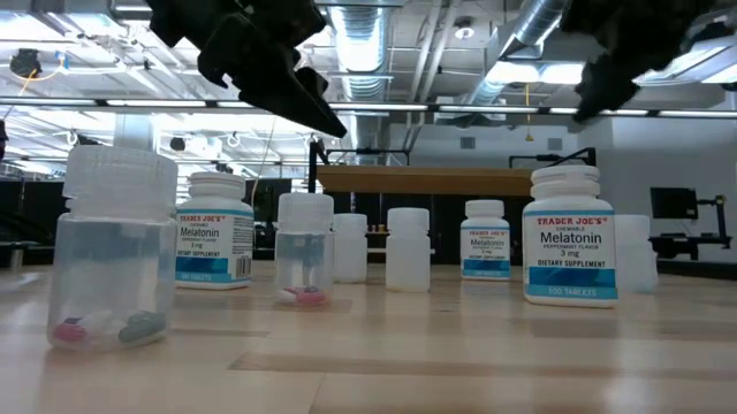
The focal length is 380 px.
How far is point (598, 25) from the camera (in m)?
0.38
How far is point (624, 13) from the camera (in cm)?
31.8
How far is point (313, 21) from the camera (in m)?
0.37
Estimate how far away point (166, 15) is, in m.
0.37
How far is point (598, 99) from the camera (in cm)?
33.0
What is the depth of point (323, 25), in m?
0.39
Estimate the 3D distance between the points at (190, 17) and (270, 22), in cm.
8.2
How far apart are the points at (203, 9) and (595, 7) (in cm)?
37.9
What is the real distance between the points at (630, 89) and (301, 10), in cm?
32.9
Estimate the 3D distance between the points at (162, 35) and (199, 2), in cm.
5.6
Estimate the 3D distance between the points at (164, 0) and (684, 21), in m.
0.48
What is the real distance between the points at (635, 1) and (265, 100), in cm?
34.5
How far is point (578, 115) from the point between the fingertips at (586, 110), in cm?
1.8
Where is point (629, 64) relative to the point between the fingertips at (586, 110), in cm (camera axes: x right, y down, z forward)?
2.0, -3.2, -2.8
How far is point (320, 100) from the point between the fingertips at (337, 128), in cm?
5.1
